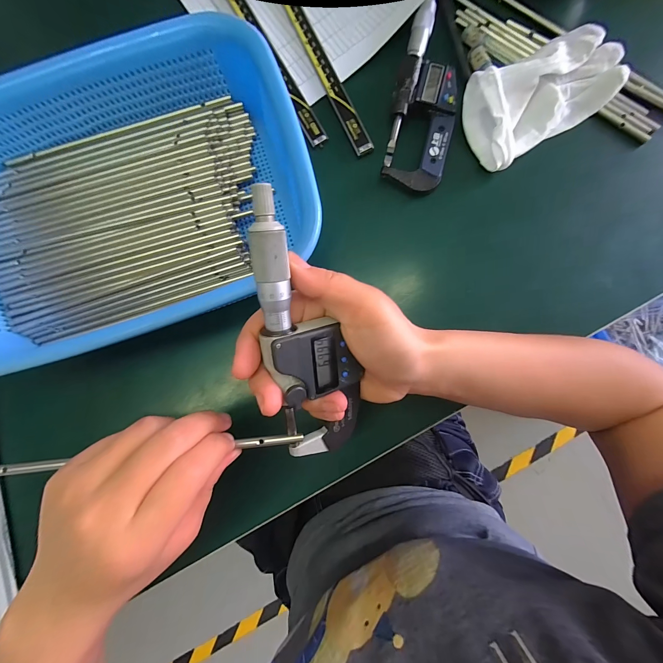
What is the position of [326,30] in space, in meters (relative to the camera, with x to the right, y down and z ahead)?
(-0.005, -0.280, 0.285)

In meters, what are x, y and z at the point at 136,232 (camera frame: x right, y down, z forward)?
(-0.164, -0.084, 0.258)

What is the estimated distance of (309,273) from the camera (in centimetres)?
16.2

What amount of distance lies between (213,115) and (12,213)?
0.620ft

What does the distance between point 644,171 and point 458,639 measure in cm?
38.1

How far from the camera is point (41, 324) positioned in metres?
0.262

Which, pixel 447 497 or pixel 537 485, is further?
pixel 537 485

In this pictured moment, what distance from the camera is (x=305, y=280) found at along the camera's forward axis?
16.1cm

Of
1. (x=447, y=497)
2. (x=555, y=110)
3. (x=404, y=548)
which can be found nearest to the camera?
(x=404, y=548)

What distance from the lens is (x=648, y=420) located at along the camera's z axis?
208 mm

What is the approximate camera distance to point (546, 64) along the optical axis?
237mm

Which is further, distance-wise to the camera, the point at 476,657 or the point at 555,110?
the point at 555,110

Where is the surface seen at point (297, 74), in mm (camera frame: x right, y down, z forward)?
(-32, -240, 286)

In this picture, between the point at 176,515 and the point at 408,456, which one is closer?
the point at 176,515

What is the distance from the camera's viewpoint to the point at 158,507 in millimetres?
136

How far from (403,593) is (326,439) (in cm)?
10.6

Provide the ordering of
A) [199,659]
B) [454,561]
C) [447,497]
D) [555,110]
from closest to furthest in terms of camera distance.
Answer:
[454,561] → [555,110] → [447,497] → [199,659]

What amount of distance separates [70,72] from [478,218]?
0.341m

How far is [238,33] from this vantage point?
0.715ft

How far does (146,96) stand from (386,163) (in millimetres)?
209

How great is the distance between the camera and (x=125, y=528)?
132 millimetres

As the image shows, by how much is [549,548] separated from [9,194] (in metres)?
1.292

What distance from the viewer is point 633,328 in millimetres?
717
